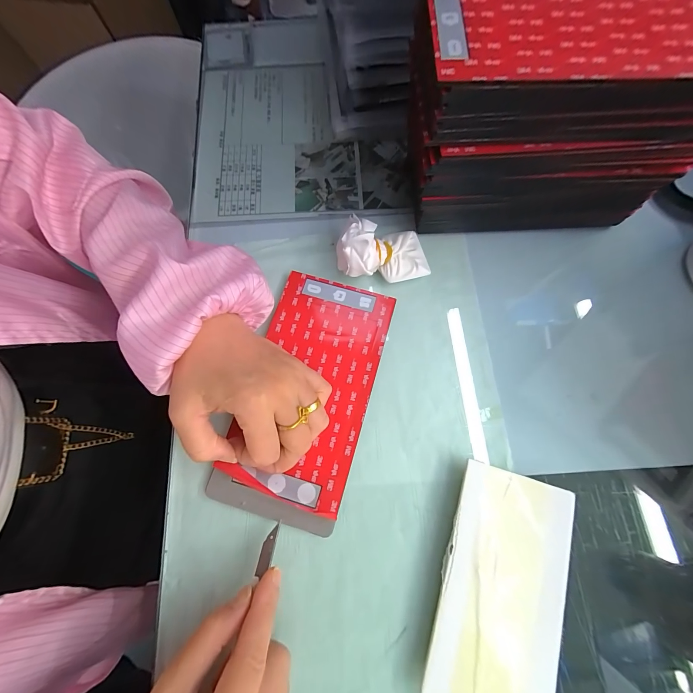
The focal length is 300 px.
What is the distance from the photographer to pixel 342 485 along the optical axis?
0.226 meters

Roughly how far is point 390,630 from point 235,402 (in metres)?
0.193

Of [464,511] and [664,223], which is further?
[664,223]

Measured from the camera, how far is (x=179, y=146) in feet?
2.637

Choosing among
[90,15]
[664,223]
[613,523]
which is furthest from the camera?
[90,15]

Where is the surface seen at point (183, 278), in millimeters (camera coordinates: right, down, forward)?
(-114, -48, 208)

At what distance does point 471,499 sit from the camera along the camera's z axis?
0.712 feet

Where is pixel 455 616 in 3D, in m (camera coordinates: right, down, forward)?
(0.073, 0.180, 0.198)

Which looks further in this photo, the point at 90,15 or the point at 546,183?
the point at 90,15

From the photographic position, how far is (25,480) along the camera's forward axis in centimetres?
28.5

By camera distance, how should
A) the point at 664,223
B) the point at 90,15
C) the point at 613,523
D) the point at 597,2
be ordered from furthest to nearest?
the point at 90,15
the point at 664,223
the point at 613,523
the point at 597,2

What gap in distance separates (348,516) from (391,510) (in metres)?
0.034

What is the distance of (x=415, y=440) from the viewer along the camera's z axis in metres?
0.243

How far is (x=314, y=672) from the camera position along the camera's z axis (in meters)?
0.202

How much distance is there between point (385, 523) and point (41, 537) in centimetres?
38.1

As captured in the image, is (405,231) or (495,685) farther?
(405,231)

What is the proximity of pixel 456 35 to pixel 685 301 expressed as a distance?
1.105 ft

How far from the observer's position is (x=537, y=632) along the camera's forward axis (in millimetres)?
197

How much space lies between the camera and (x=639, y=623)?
2.930 feet

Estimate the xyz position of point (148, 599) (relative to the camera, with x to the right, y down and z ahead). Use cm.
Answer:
(-18.8, 24.0, 28.1)

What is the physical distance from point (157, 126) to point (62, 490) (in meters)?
0.884

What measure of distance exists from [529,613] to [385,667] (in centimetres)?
10.4

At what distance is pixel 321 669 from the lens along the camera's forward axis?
0.663 ft
